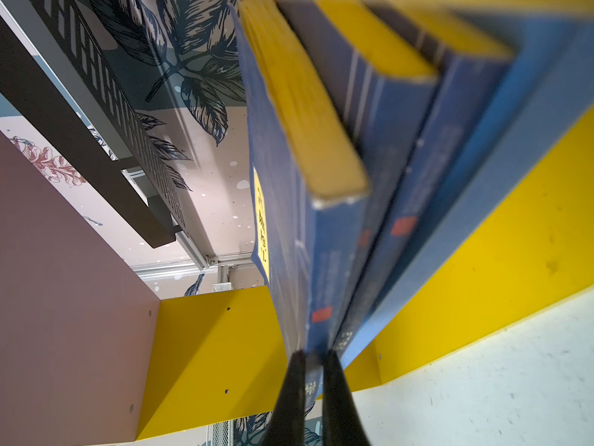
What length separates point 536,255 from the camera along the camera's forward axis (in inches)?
5.98

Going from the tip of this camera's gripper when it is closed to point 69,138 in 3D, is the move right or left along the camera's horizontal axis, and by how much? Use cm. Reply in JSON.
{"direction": "left", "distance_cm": 22.6}

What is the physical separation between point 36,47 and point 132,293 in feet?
1.018

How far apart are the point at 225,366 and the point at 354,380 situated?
0.222 metres

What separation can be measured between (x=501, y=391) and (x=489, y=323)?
60 mm

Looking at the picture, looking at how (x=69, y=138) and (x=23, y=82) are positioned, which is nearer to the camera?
(x=23, y=82)

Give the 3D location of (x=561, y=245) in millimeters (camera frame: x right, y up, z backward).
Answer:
(157, -13, -138)

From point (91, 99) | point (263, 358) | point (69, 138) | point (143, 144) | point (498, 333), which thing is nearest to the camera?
point (498, 333)

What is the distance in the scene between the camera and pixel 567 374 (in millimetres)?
150

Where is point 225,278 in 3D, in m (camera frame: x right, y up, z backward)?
(-0.233, -0.171, -0.853)

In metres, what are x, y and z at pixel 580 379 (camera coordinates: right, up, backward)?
(0.176, -0.091, -0.143)

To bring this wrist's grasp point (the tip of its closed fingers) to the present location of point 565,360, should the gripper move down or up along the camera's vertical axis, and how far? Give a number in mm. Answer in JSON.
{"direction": "down", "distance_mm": 35}

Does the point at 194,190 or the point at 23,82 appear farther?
the point at 194,190

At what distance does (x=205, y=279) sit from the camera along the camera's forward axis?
2.825 feet

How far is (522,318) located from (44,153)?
718 millimetres

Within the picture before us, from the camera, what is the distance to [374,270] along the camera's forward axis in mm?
72

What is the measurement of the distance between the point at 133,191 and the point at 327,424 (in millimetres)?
358

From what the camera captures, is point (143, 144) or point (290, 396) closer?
point (290, 396)

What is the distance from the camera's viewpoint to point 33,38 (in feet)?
0.643

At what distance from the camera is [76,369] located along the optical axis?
0.288 metres

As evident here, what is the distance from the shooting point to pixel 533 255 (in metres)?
0.154

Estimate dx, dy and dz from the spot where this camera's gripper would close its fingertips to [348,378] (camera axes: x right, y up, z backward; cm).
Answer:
(8.4, -20.3, -33.7)

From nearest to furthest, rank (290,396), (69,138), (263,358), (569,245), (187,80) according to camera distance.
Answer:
(290,396)
(569,245)
(69,138)
(187,80)
(263,358)

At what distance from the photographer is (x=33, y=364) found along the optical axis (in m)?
0.240

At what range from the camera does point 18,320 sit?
23.1 centimetres

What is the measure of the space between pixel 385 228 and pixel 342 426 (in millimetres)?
46

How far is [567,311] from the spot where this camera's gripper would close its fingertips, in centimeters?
17.5
